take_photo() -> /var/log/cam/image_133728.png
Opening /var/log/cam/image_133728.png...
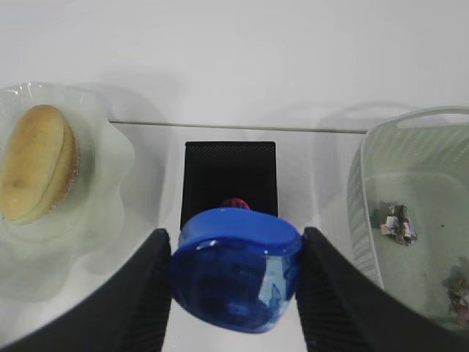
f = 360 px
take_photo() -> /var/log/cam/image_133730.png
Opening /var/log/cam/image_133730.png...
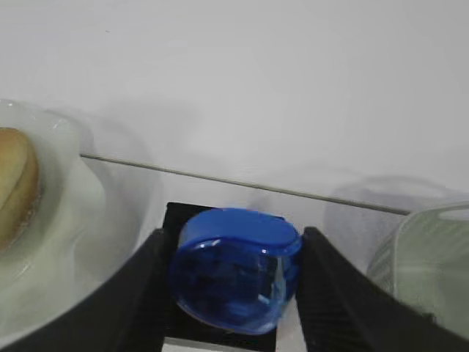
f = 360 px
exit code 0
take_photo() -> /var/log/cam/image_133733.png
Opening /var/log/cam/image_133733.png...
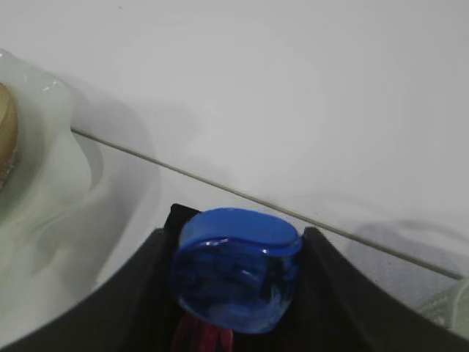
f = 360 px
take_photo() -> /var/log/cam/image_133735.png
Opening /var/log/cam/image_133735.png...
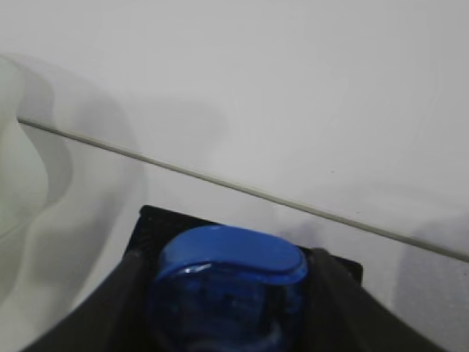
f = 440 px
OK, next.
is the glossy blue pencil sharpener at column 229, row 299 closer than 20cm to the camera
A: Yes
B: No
A: Yes

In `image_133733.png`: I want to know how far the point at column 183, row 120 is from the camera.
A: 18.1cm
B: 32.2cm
B: 32.2cm

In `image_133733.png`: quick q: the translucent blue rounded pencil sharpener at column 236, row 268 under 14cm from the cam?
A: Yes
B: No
A: Yes

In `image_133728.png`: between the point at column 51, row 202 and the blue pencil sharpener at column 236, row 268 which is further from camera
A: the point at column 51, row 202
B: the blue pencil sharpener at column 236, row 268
A: the point at column 51, row 202

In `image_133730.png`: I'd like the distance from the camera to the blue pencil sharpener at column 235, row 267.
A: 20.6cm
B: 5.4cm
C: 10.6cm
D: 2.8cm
C: 10.6cm

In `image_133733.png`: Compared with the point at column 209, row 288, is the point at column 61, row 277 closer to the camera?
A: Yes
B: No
B: No

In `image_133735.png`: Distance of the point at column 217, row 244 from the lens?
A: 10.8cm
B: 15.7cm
A: 10.8cm

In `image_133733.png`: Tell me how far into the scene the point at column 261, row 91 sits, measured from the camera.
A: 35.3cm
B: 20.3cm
A: 35.3cm

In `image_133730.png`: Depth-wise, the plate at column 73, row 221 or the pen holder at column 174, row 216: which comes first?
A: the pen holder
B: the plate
A: the pen holder

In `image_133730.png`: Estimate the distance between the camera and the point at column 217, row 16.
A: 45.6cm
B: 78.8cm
A: 45.6cm

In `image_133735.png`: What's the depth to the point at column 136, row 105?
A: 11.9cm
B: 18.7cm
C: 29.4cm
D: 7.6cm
C: 29.4cm

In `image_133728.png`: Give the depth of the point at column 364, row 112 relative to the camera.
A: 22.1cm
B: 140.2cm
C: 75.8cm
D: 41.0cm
D: 41.0cm

